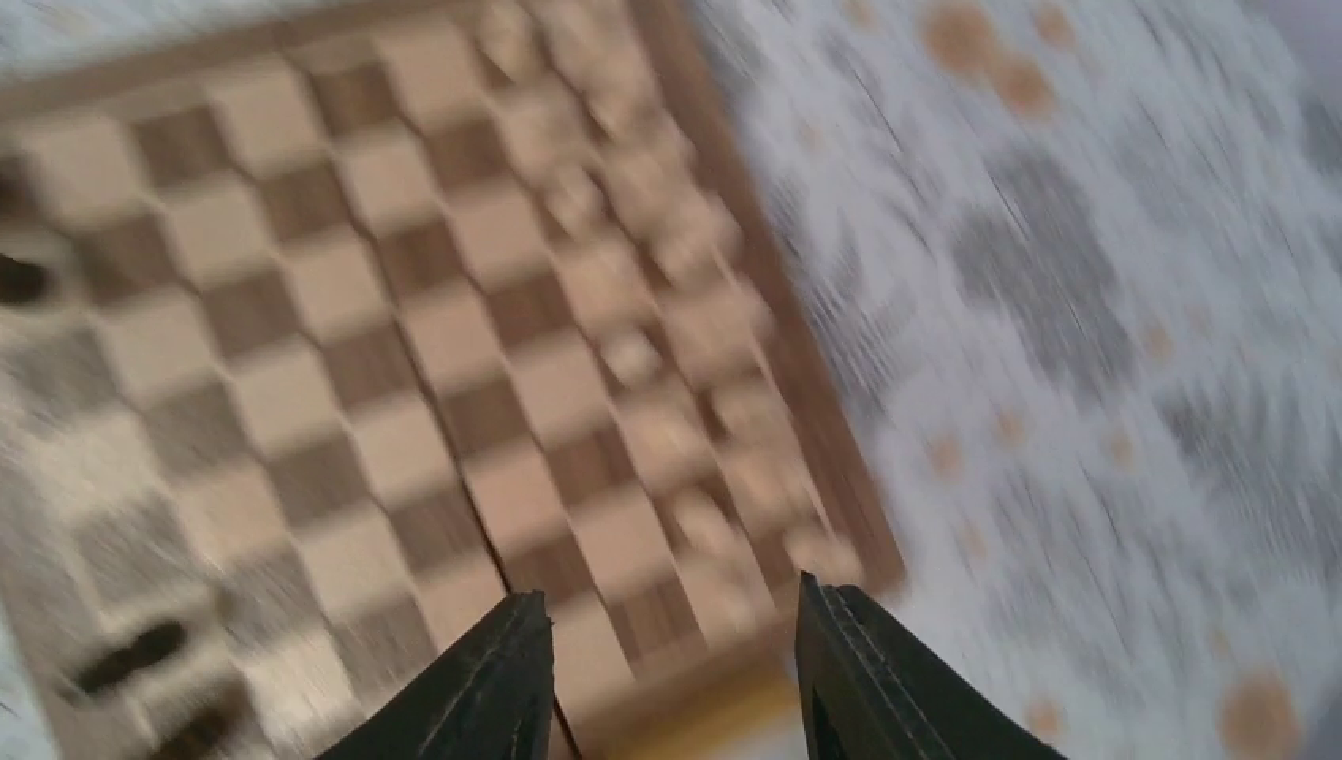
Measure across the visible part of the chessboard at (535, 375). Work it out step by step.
Physical span ≈ 27.6 cm
Edges: (17, 381), (824, 373)
Span in the image = √((824 - 17)² + (381 - 373)²) = 807 px
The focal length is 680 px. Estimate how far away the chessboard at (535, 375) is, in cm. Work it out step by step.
Depth = focal length × physical span / span in the image = 680 × 27.6 / 807 = 23.3 cm
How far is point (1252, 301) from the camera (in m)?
0.34
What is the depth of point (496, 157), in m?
0.25
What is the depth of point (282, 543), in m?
0.23
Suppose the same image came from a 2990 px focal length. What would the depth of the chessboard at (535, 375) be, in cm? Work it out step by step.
Depth = focal length × physical span / span in the image = 2990 × 27.6 / 807 = 102.3 cm
